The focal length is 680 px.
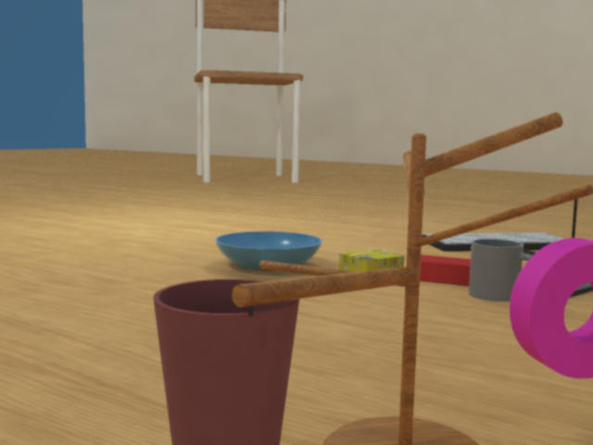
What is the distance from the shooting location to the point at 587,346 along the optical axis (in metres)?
0.34

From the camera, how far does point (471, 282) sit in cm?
100.1

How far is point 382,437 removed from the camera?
51.0 centimetres

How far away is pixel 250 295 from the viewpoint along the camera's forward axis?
34.6 cm

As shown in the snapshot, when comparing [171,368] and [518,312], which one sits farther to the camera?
[171,368]

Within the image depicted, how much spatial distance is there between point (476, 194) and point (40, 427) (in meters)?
2.23

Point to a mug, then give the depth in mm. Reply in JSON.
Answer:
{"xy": [495, 268], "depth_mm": 967}

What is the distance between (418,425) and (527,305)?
226 millimetres

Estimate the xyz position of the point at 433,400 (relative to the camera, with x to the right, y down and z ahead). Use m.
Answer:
(0.124, 0.161, 0.616)

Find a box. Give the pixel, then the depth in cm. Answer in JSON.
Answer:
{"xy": [370, 260], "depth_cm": 110.6}

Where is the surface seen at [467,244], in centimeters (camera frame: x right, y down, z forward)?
(34.5, 4.4, 136.9)

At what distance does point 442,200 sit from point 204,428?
2.03 m

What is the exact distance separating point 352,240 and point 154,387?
34.66 inches

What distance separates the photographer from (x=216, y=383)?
36.3 centimetres

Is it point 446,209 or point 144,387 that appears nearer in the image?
point 144,387

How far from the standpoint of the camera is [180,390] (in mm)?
372

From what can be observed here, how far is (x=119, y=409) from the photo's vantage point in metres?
0.58

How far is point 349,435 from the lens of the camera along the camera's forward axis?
1.679ft

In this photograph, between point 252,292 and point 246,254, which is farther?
point 246,254

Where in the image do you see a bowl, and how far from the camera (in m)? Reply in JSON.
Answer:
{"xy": [268, 241], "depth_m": 1.266}
